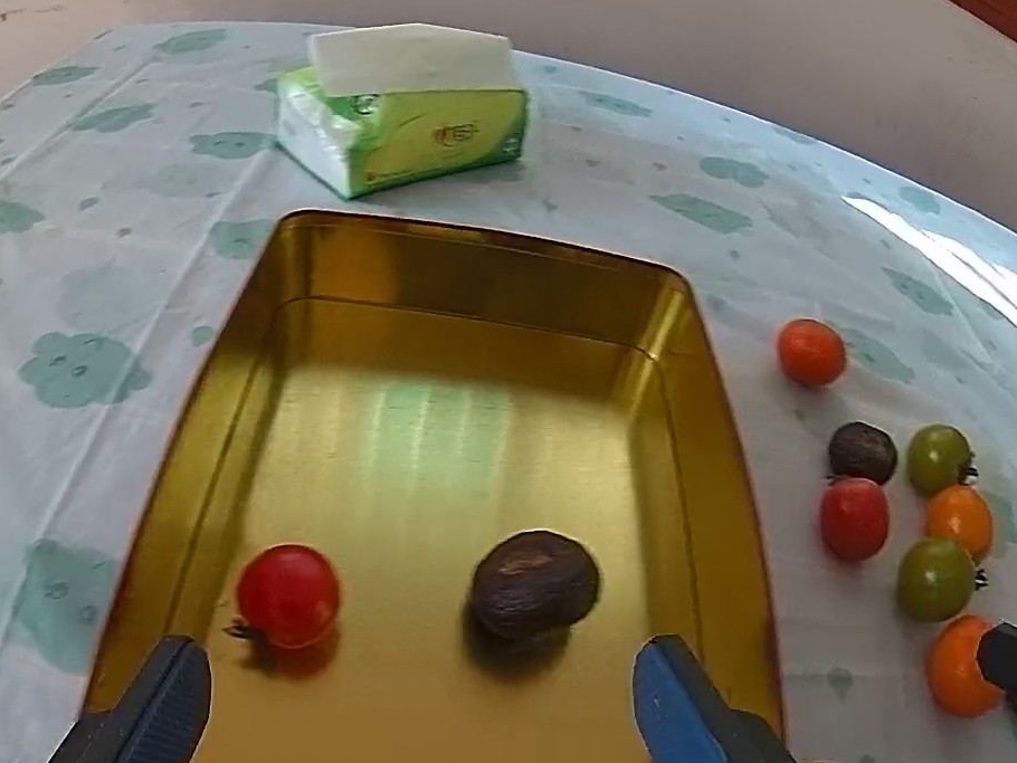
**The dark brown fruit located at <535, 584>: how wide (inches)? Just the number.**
1.7

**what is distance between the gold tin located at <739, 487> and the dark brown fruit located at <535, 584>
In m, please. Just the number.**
0.075

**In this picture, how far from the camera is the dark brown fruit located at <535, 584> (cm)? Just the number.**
19.7

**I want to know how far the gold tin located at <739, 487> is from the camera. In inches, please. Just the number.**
8.1

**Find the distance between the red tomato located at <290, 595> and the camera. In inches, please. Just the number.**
7.5

